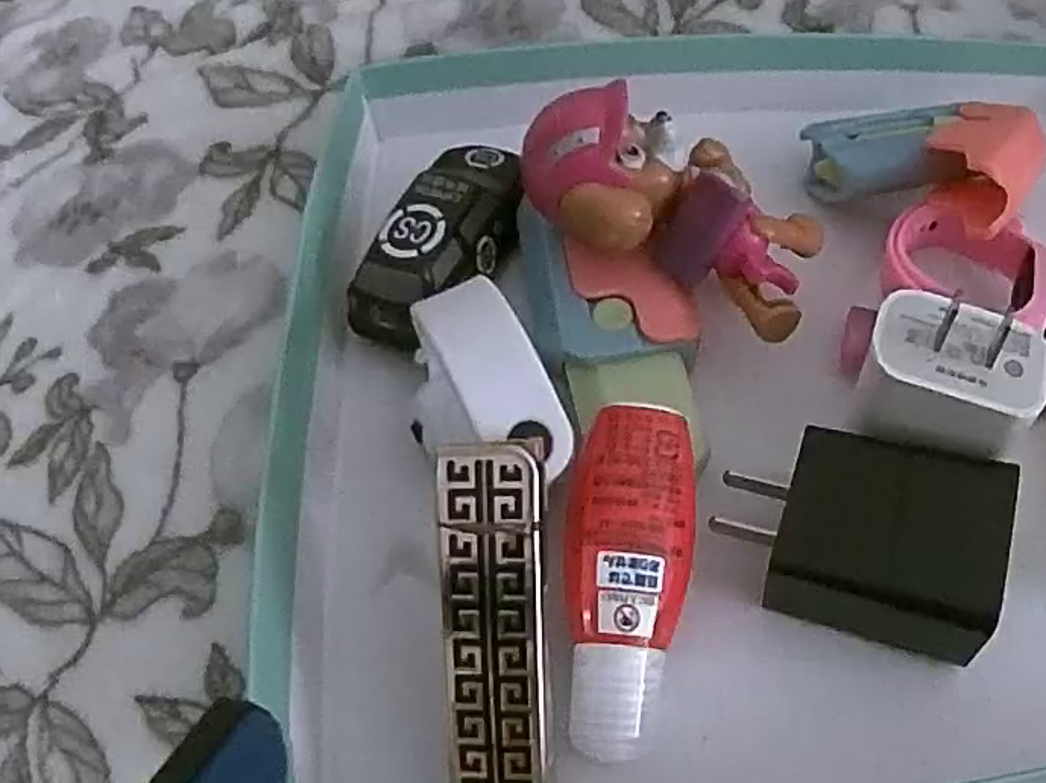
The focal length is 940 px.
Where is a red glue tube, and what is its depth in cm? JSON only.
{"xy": [626, 519], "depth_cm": 19.6}
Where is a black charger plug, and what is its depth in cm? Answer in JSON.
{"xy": [887, 547], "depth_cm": 19.4}
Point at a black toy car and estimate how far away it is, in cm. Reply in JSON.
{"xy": [448, 232], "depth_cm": 23.9}
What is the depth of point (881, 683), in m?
0.206
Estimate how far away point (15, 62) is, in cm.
34.2
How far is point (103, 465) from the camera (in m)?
0.236
